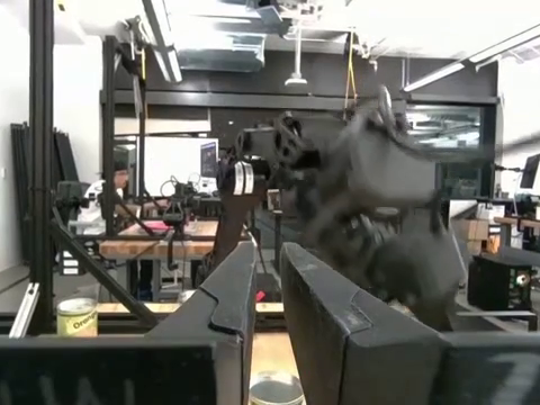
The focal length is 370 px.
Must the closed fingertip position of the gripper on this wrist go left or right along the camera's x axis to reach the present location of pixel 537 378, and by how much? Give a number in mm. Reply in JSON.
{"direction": "right", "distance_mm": 25}

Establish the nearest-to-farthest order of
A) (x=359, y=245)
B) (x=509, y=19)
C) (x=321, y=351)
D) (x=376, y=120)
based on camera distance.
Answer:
(x=321, y=351), (x=376, y=120), (x=359, y=245), (x=509, y=19)

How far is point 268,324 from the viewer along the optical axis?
798mm

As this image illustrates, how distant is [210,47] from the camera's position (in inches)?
177.09

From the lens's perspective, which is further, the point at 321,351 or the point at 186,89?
the point at 186,89

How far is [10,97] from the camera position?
11.901 feet

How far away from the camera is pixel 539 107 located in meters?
4.943

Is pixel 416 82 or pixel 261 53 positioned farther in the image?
pixel 416 82

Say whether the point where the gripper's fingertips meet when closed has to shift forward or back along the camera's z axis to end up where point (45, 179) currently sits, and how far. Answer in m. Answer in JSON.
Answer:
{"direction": "forward", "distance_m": 0.578}

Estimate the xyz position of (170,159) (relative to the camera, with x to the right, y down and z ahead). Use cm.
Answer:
(-113.1, -49.0, 410.2)

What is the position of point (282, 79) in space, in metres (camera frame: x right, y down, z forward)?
(0.161, -1.639, 4.943)

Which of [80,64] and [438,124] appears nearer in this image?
[80,64]

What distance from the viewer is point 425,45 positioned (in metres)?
4.963

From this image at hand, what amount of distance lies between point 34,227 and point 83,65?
164.40 inches

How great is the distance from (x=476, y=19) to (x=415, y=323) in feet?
17.347

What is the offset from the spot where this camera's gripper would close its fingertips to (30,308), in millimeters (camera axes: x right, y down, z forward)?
(-469, 190, 572)

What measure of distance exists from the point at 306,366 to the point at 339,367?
22mm

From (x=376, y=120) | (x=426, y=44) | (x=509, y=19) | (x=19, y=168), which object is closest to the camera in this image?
(x=376, y=120)

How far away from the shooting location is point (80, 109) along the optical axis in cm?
410.3

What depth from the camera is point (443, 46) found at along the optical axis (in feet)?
16.321

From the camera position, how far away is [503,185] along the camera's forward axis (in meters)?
4.653

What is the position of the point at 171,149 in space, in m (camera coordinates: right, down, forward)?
(-1.120, -0.605, 4.111)

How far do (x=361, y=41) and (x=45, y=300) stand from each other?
195.26 inches

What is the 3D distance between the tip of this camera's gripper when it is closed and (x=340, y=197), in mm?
177

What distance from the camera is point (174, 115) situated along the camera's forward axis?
15.378 ft

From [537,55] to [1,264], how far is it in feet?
22.525

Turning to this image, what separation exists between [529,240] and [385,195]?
4.409m
